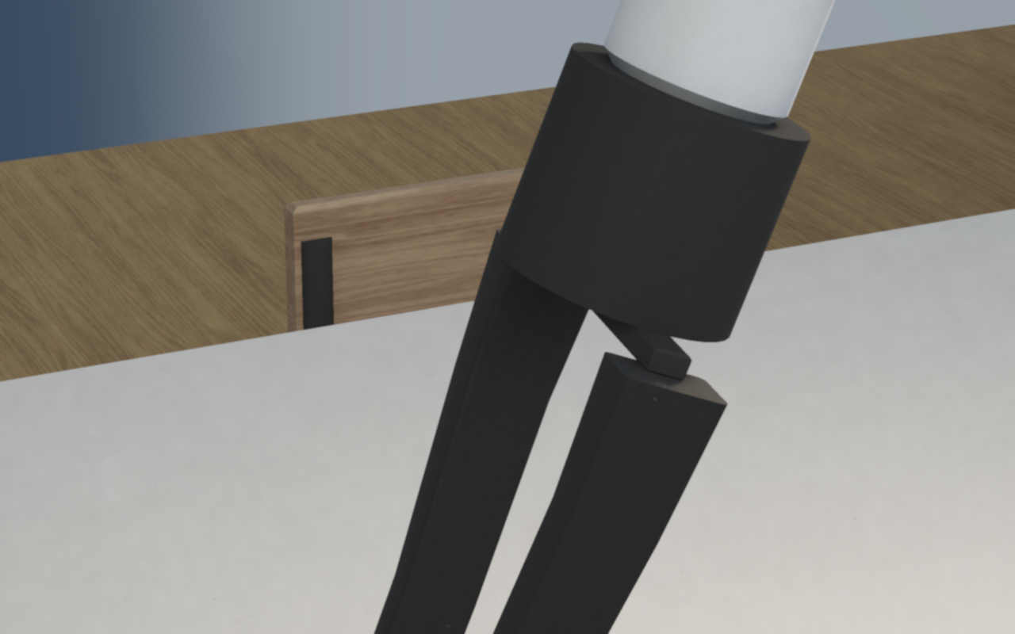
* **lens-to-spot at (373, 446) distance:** 1.6 m
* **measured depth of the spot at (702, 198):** 0.6 m
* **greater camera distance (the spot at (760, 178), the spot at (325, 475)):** the spot at (325, 475)
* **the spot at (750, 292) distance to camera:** 1.9 m
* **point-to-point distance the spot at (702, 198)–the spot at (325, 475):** 1.0 m
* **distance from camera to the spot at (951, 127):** 5.1 m
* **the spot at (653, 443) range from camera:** 0.6 m
